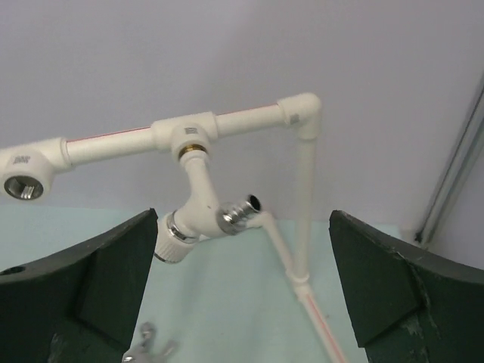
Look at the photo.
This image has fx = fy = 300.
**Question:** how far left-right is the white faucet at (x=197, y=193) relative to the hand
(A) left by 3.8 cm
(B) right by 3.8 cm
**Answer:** A

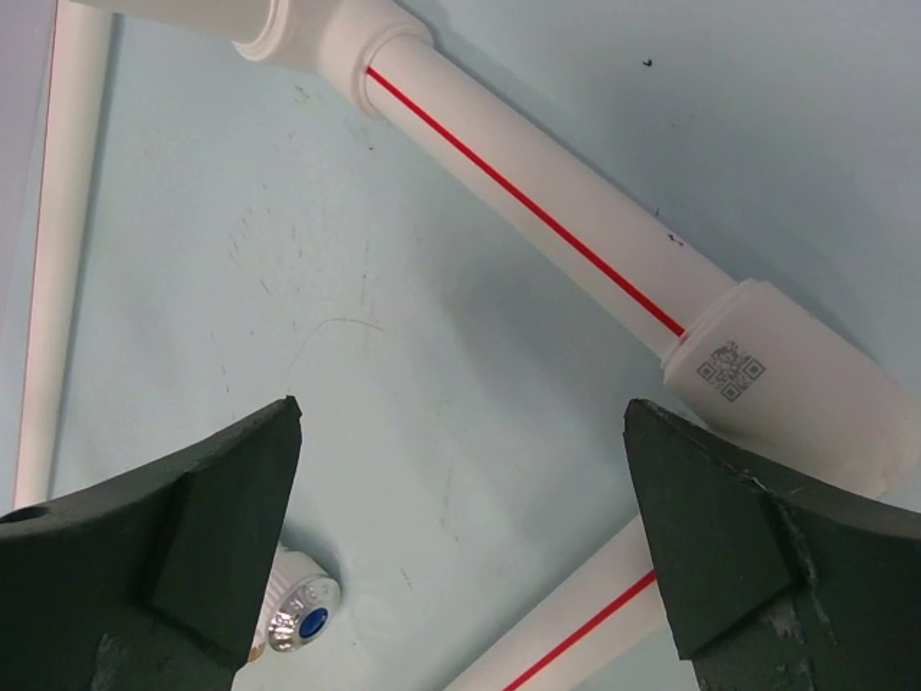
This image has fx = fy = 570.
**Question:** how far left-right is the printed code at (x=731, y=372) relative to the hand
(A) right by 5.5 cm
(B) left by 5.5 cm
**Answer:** A

